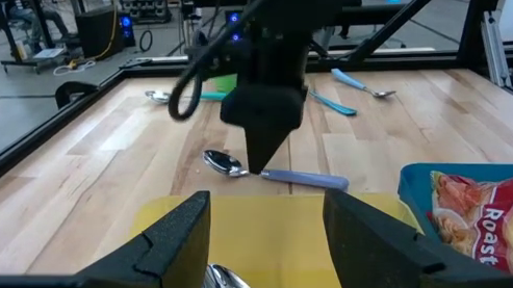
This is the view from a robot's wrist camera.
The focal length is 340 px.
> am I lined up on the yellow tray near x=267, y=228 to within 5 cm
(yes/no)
No
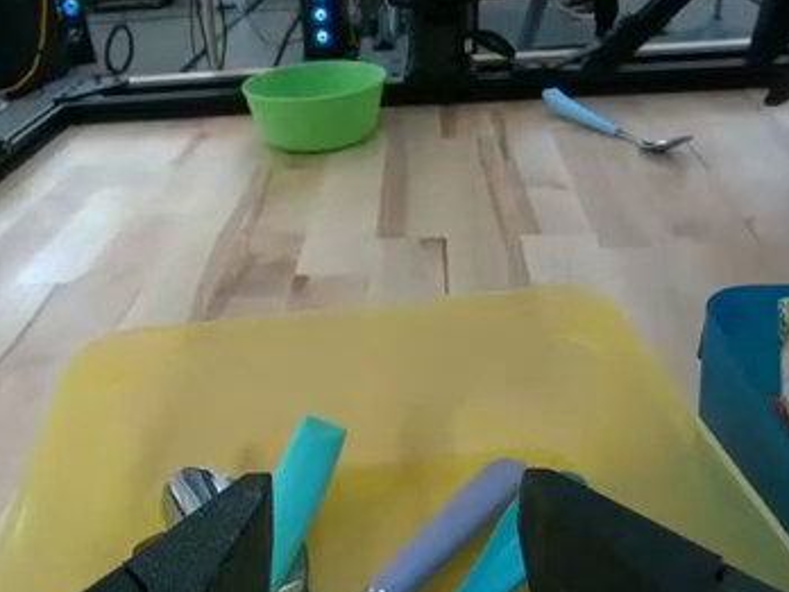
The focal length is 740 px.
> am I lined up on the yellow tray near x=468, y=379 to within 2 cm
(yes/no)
No
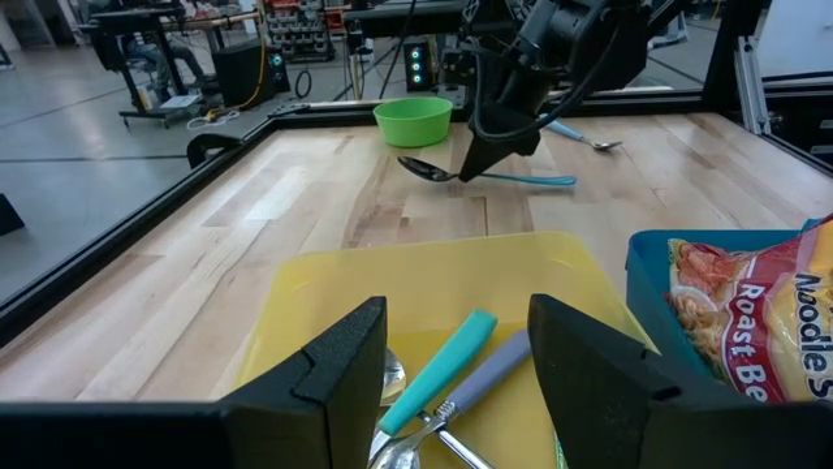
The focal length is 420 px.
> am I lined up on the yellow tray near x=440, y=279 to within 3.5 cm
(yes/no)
No
